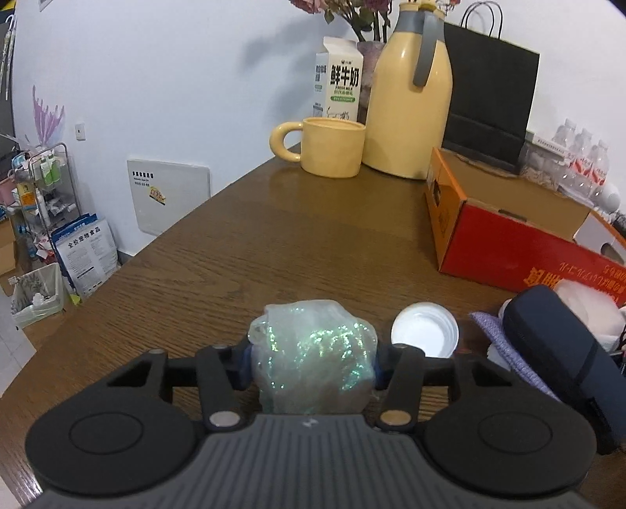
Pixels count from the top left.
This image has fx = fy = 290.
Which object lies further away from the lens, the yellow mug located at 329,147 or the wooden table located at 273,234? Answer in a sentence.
Looking at the yellow mug located at 329,147 and the wooden table located at 273,234, the one further back is the yellow mug.
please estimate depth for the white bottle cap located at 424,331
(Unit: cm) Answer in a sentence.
The distance from the camera to the white bottle cap located at 424,331 is 16.5 centimetres.
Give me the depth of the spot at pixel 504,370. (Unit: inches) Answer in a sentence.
In this image, the depth of the spot at pixel 504,370 is roughly 3.0 inches.
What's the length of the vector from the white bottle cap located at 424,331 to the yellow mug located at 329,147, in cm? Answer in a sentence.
Measured in 3D, the distance from the white bottle cap located at 424,331 to the yellow mug located at 329,147 is 30.3 centimetres.
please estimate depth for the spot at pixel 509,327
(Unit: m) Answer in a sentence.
Looking through the camera, the spot at pixel 509,327 is about 0.147 metres away.
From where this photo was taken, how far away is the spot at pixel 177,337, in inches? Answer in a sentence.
Relative to the camera, the spot at pixel 177,337 sits at a depth of 6.5 inches.
